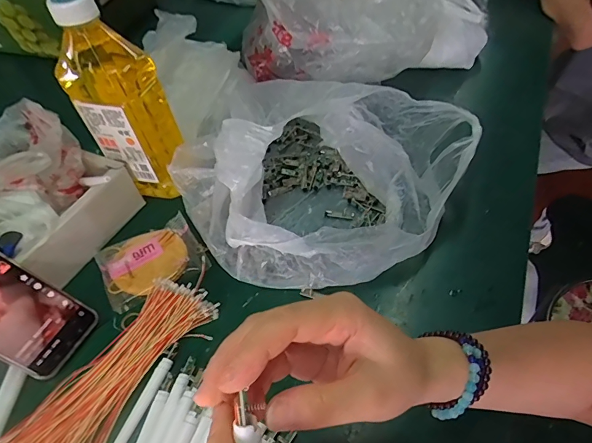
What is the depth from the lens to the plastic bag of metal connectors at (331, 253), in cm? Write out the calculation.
Edge pixels: (169, 165), (470, 163)
Actual size parallel to the image plane ≈ 34.8 cm
Size in the image = √((470 − 169)² + (165 − 163)²) = 301 px
Focal length ≈ 400 px
Depth = focal length × actual size / size in the image = 400 × 34.8 / 301 = 46.2 cm
